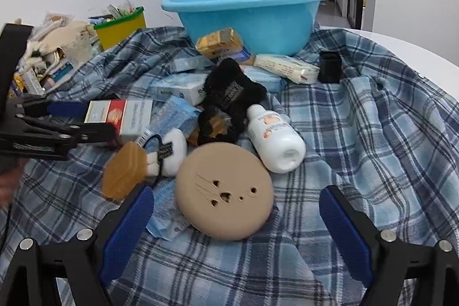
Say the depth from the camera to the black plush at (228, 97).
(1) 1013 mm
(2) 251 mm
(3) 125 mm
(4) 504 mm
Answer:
(2)
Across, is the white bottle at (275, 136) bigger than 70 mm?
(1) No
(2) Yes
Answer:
(1)
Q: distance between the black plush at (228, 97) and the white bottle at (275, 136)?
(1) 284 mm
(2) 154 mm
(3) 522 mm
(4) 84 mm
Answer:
(4)
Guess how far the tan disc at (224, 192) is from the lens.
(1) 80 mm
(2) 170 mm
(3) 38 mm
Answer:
(2)
